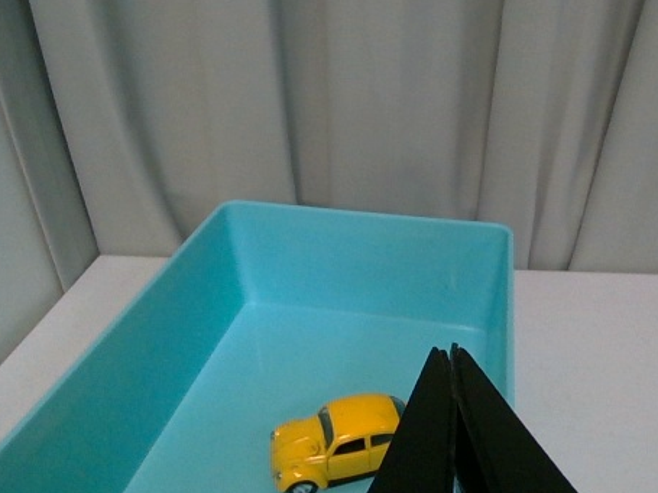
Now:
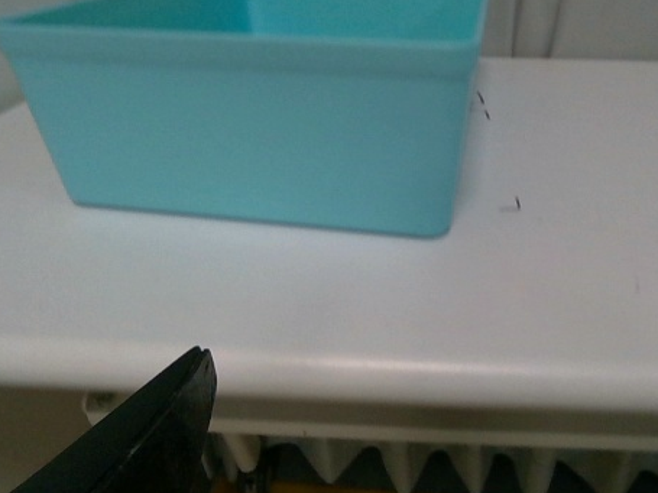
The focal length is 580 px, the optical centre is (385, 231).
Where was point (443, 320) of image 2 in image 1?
hidden
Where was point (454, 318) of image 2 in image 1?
hidden
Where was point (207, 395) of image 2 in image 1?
on the gripper
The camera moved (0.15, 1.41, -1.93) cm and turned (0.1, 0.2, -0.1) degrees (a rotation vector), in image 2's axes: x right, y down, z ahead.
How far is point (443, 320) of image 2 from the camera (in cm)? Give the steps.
Match in image 1: hidden, so can't triangulate
Depth by eye ≈ 27.5 cm
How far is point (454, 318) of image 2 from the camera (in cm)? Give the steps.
Match in image 1: hidden, so can't triangulate
Depth by eye ≈ 27.6 cm
